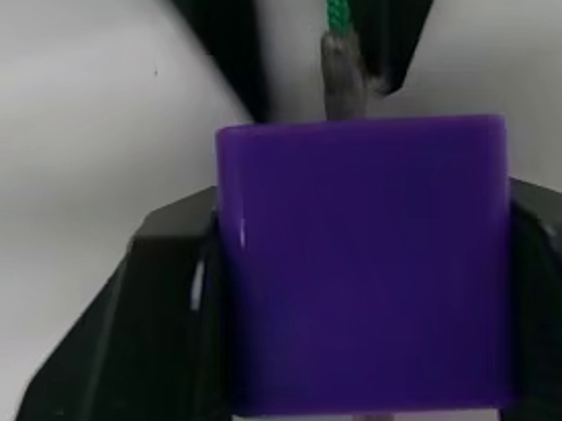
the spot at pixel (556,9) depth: 0.105 m
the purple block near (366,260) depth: 0.078 m
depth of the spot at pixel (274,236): 0.079 m
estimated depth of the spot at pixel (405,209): 0.078 m
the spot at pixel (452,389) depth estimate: 0.079 m
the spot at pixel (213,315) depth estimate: 0.074 m
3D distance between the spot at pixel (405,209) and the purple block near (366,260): 0.006 m
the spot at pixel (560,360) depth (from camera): 0.070 m
